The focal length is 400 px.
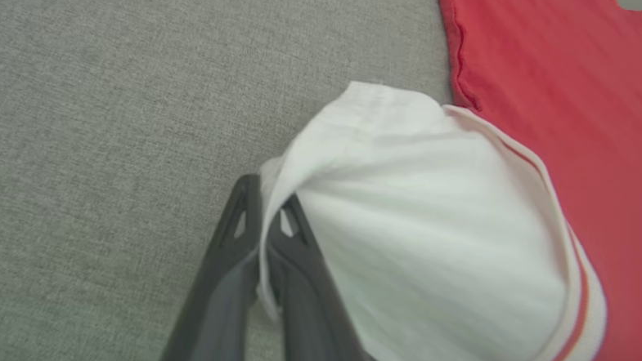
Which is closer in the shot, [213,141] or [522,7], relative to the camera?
[213,141]

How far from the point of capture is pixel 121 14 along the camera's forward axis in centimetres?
17.1

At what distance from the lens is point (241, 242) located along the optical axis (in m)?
0.08

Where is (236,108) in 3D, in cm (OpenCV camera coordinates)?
(-3.7, -3.2, 17.2)

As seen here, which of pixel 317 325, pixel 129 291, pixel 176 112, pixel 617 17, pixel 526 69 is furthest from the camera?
pixel 617 17

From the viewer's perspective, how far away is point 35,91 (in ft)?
0.46

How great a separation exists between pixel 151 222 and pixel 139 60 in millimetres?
75

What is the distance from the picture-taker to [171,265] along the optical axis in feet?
0.45

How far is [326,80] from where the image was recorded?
200 millimetres

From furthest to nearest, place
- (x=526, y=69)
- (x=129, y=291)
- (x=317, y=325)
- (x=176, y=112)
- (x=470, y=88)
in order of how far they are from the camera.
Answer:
(x=526, y=69) > (x=470, y=88) > (x=176, y=112) > (x=129, y=291) > (x=317, y=325)

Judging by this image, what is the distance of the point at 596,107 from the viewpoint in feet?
0.93

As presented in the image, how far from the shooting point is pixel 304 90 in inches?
7.56

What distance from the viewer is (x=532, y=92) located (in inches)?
10.23

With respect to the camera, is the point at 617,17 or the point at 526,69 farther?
the point at 617,17

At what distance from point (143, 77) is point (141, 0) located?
4.9 cm

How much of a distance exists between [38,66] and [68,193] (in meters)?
0.06

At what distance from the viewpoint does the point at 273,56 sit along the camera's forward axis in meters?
0.19

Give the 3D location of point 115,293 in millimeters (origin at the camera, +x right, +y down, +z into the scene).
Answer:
(-69, 39, 127)

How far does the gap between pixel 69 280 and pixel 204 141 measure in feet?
0.24

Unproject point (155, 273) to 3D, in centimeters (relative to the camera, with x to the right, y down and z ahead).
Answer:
(-5.8, 3.3, 13.4)

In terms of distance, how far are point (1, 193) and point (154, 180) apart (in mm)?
53

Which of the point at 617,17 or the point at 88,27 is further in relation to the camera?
the point at 617,17

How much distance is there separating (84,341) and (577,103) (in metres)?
0.30
